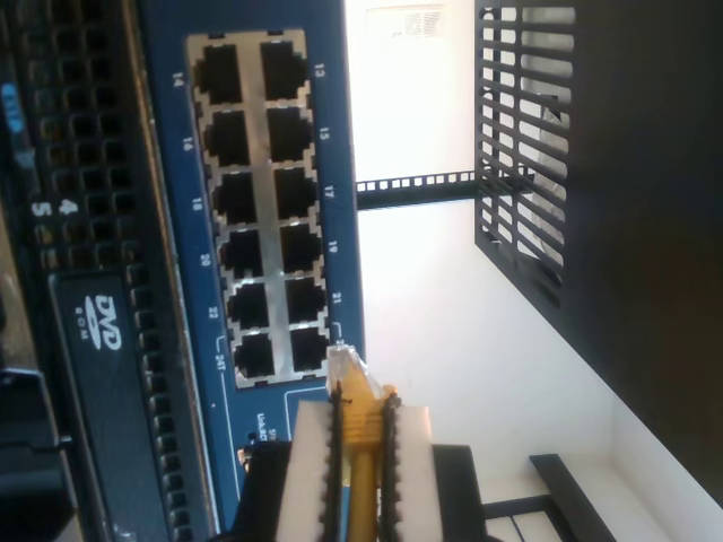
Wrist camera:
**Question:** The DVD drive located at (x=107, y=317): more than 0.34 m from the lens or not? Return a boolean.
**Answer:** false

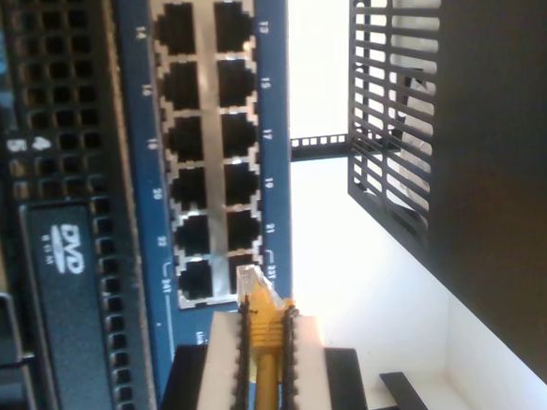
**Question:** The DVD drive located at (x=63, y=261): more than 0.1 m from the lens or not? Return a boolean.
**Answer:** true

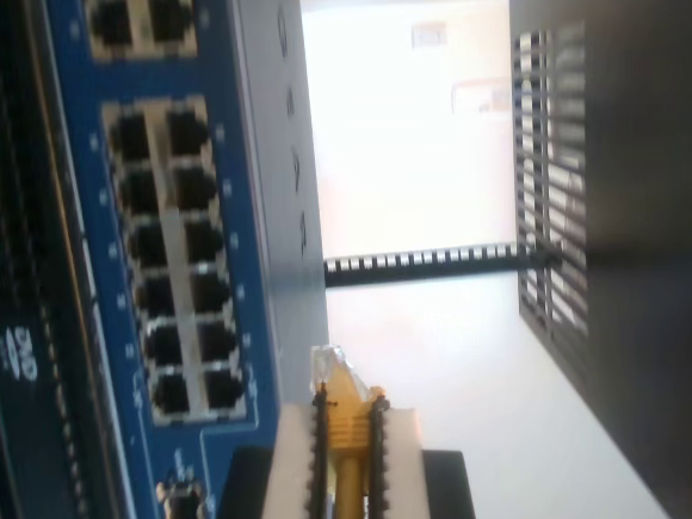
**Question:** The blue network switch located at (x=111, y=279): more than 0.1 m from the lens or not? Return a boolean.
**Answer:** true

